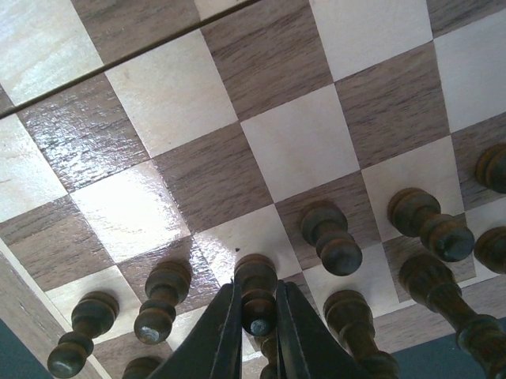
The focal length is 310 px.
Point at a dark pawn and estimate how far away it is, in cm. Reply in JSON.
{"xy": [415, 215], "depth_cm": 9.5}
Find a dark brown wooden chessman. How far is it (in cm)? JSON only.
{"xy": [425, 278], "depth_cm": 10.6}
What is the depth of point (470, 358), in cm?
16.5
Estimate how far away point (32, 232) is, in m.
0.106
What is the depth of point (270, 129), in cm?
9.6
